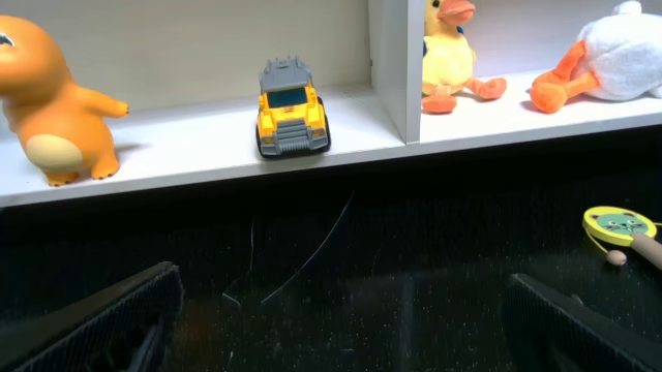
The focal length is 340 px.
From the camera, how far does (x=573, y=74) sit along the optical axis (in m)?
0.32

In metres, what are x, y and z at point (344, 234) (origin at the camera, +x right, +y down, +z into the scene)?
(0.022, 0.049, 0.348)

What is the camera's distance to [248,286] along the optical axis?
302 millimetres

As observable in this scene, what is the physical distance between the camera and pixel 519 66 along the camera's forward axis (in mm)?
425

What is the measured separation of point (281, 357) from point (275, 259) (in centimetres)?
10.1

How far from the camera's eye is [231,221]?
38.9 centimetres

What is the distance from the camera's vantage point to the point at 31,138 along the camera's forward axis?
0.27 m

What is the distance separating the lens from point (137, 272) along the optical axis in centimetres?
33.6

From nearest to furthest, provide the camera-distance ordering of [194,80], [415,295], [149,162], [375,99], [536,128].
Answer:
[415,295]
[536,128]
[149,162]
[375,99]
[194,80]

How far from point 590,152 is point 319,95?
34.9 centimetres

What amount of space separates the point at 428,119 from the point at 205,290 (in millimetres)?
269

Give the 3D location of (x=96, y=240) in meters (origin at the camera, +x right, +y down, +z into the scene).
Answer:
(-0.266, 0.062, 0.389)

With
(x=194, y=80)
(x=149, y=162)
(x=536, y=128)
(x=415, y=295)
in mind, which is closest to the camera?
(x=415, y=295)

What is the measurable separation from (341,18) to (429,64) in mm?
136

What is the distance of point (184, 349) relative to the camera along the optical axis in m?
0.26

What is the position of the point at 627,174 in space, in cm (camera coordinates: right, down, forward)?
(34.2, -1.4, 37.4)

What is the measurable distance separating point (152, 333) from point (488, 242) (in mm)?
303

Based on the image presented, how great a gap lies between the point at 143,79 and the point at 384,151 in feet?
1.11

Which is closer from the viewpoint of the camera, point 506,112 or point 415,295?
point 415,295

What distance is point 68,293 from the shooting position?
0.32m

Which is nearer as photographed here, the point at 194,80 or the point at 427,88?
the point at 427,88

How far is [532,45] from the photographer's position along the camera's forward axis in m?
0.41

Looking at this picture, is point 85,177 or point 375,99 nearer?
point 85,177
